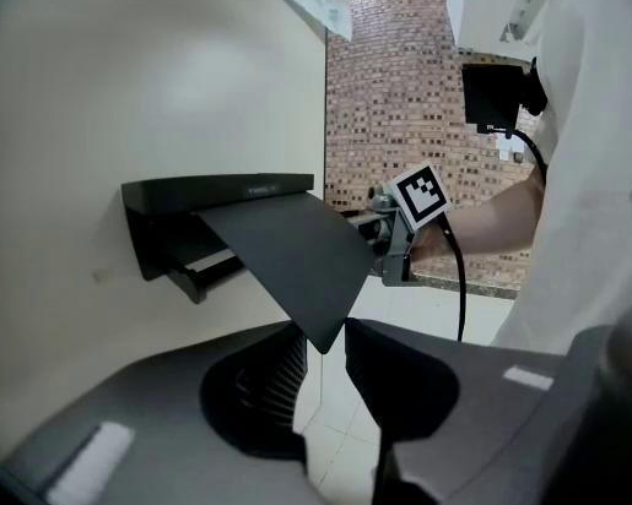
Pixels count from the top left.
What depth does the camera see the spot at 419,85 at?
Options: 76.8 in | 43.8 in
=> 43.8 in
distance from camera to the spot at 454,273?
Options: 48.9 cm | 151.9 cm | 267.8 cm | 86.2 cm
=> 151.9 cm
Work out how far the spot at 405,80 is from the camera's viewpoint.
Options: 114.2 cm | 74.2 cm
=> 114.2 cm
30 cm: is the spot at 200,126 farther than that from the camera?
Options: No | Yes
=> No
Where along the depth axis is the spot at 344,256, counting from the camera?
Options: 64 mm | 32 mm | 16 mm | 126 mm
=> 126 mm
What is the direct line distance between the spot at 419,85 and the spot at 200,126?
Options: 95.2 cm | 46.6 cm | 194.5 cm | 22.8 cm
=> 194.5 cm
